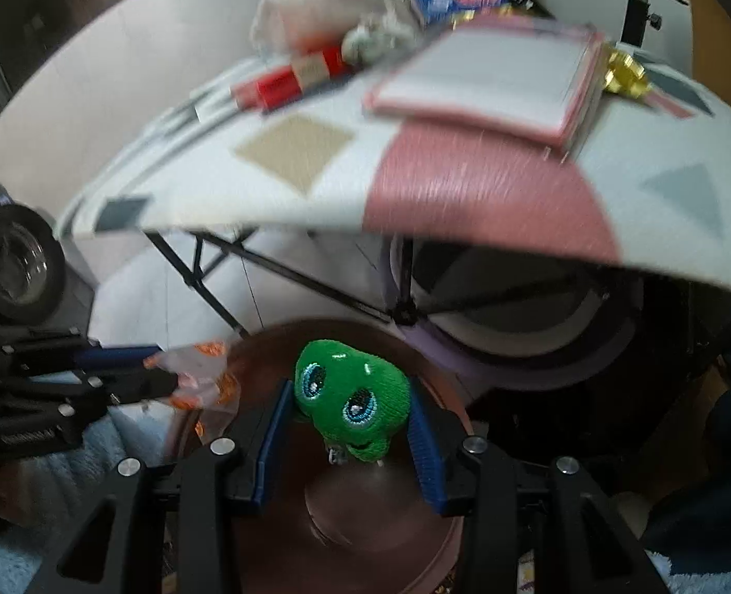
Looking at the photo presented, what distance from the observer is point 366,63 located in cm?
19.9

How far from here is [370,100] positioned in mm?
134

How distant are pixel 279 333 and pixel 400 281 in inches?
6.24

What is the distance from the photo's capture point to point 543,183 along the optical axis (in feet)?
0.288

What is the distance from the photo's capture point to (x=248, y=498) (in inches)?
2.35

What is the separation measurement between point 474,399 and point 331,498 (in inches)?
10.51

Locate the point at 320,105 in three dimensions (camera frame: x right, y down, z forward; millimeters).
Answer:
(-26, -119, 172)

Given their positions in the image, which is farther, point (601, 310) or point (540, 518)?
point (601, 310)

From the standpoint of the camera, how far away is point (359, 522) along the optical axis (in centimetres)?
35.1

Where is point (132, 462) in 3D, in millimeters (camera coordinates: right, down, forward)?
(-60, 43, 58)

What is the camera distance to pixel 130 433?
0.275m

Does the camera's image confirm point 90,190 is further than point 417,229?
Yes

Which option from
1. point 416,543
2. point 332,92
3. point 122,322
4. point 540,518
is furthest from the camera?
point 122,322

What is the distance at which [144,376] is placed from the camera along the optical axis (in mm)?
133

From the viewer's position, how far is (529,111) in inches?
3.69

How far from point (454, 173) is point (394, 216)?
0.026m

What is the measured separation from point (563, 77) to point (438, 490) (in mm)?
162

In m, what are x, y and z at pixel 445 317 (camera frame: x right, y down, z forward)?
(0.099, 0.025, 0.388)

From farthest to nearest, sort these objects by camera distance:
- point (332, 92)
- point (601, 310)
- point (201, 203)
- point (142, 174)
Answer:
point (601, 310) > point (142, 174) > point (332, 92) > point (201, 203)

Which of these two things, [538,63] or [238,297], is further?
[238,297]

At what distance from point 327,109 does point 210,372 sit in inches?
6.55

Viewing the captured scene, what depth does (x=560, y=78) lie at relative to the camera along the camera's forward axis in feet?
0.314

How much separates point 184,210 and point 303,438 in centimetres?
32.2
